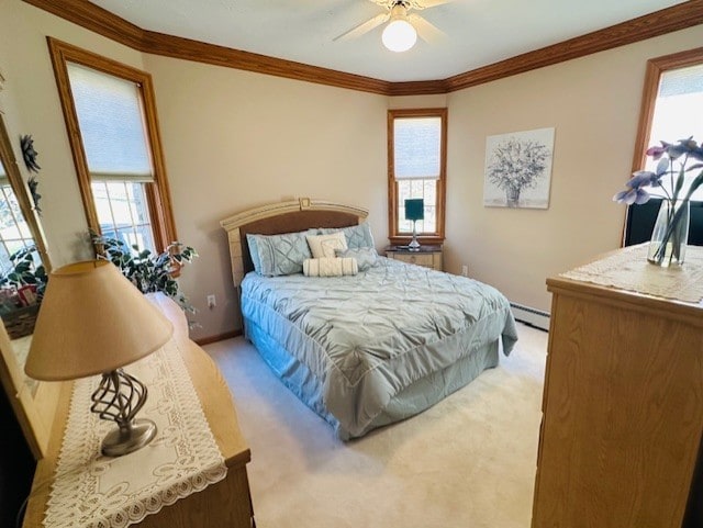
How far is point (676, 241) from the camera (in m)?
1.074
